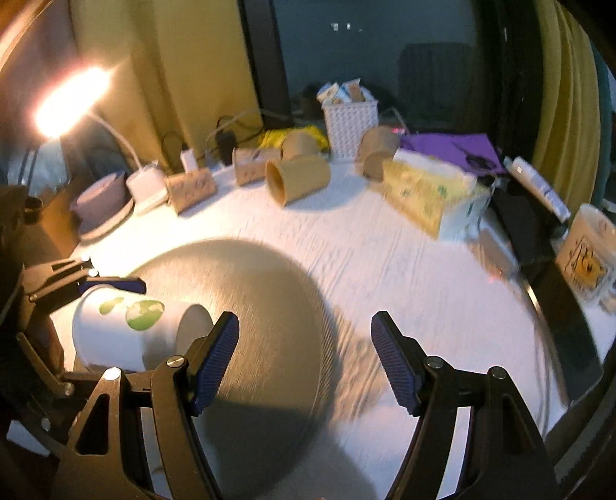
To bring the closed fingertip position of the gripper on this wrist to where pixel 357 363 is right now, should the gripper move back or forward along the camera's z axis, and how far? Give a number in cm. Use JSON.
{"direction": "forward", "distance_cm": 3.5}

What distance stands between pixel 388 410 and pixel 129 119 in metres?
0.620

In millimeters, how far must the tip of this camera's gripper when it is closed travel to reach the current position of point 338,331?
71

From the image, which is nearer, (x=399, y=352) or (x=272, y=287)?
(x=399, y=352)

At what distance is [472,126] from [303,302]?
97.8 cm

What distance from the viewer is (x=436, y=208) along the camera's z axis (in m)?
0.223

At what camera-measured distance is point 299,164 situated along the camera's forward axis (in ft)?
1.031

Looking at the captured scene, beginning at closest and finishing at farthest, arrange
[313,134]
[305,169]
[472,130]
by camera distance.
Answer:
[305,169], [313,134], [472,130]

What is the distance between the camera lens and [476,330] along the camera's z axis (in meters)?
0.159

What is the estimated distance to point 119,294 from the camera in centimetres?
11.8

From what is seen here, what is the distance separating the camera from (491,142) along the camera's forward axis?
0.326m

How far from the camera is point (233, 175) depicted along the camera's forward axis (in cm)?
45.5

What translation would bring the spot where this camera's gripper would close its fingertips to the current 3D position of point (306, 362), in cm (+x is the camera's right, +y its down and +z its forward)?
(0.0, 4.9, 4.1)

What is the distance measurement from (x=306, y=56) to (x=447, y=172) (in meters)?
0.447

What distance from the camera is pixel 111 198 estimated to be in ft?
1.238

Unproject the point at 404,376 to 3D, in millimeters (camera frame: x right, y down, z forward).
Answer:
(35, 44, 70)

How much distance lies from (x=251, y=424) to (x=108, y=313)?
12.3cm

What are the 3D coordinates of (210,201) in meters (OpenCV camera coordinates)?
(-0.173, -0.094, 0.406)

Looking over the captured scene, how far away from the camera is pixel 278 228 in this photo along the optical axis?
0.308m

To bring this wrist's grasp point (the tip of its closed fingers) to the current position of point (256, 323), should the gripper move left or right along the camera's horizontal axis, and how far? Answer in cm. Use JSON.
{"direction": "left", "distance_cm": 4.4}

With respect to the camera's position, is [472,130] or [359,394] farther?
[472,130]

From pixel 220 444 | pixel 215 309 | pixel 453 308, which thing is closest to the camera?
pixel 220 444

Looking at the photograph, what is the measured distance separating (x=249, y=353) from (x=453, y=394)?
164mm

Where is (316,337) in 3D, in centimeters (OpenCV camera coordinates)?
(1.0, 7.0, 18.6)

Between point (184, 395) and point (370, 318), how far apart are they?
0.164 meters

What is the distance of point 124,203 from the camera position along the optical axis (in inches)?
16.88

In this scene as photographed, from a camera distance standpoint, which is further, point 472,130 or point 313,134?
point 472,130
